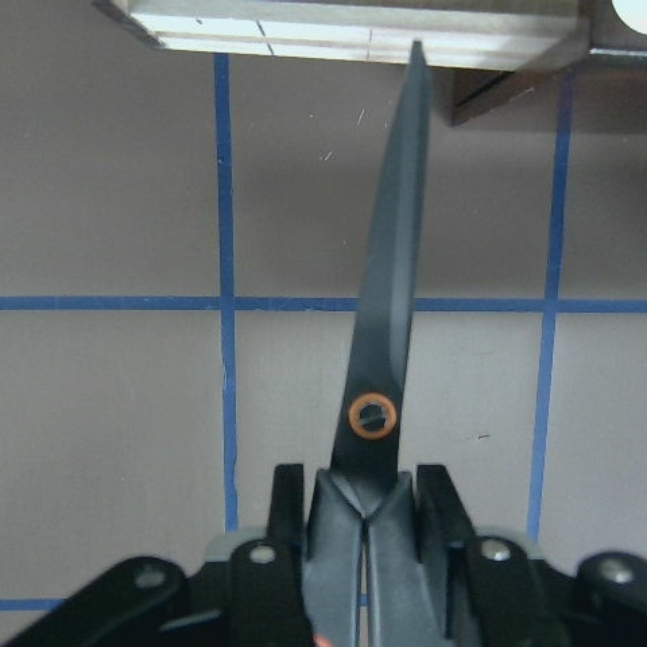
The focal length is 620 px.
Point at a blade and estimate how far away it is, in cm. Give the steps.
Location: (365, 461)
Endpoints: (359, 506), (401, 88)
Span in the image = sqrt((401 - 359)**2 + (506 - 88)**2) = 420 px
True span ~ 9.9 cm
Depth = focal length * true span / span in the image = 620 * 9.9 / 420 = 14.6 cm
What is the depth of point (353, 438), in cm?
14.5
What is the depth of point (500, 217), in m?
0.46
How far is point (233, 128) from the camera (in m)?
0.45
